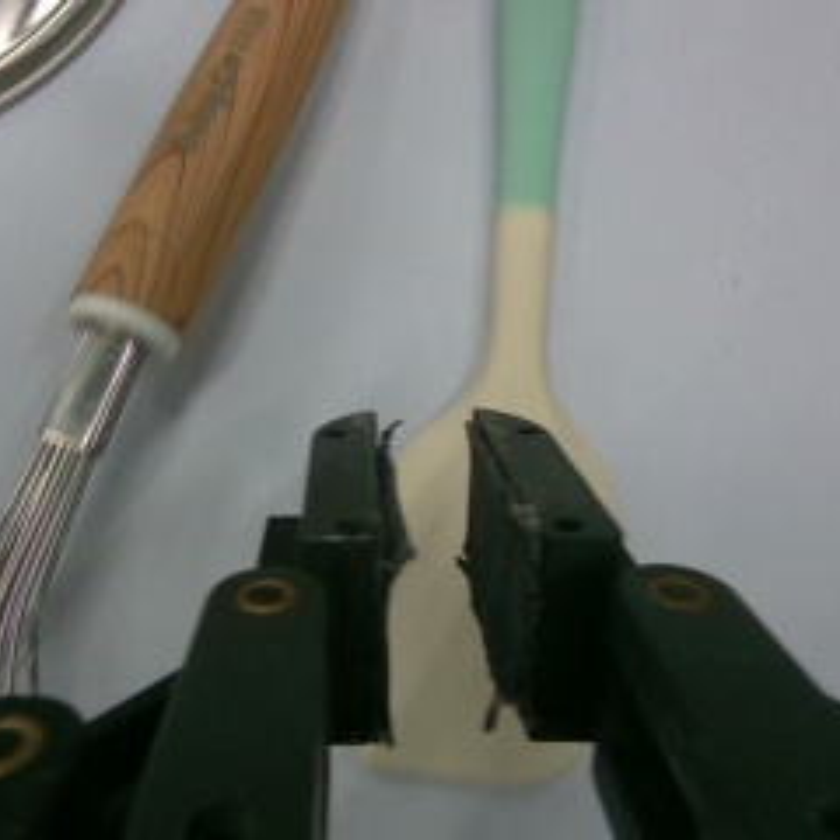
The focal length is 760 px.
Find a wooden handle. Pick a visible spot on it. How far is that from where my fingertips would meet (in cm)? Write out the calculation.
Where the fingertips would meet: pixel (428, 471), depth ≈ 11.4 cm
Wooden handle: pixel (197, 183), depth ≈ 13.9 cm
Ahead = object depth - fingertip depth = 13.9 - 11.4 = 2.5 cm
Right of the fingertips ≈ -4.0 cm
Down from the fingertips ≈ -5.1 cm
Distance = √(ahead² + right² + down²) = √(2.5² + (-4.0)² + (-5.1)²) = 6.9 cm
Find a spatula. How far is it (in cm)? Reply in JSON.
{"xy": [442, 701], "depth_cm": 12.6}
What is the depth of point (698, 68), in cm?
16.6
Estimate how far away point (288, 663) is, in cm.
6.0
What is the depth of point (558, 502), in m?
0.080
